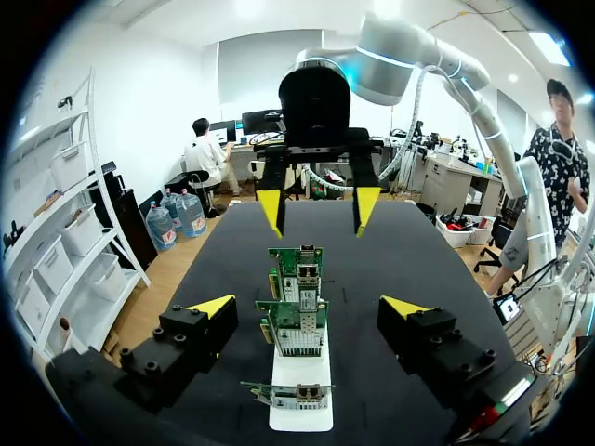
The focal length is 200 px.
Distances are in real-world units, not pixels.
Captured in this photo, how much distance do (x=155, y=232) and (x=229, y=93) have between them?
2398 mm

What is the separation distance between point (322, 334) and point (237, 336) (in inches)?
6.38

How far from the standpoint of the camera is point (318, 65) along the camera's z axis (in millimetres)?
128

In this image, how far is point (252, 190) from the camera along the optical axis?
284.4 cm

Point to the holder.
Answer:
(299,417)

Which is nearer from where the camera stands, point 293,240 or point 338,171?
point 293,240

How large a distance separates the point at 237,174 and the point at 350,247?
2928mm

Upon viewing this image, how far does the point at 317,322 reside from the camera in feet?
0.585

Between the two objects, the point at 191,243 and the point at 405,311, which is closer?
the point at 405,311

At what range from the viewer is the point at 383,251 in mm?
449

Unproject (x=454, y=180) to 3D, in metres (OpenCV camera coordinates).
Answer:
(1.461, -0.461, 1.496)

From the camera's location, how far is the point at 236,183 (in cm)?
266.6

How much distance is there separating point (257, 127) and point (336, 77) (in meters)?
2.809

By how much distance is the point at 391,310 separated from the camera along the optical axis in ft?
0.285

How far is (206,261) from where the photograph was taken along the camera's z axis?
0.421m

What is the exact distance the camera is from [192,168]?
1.938 metres

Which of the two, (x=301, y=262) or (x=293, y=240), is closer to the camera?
(x=301, y=262)

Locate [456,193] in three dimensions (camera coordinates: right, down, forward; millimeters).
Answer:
(1544, -345, 1555)
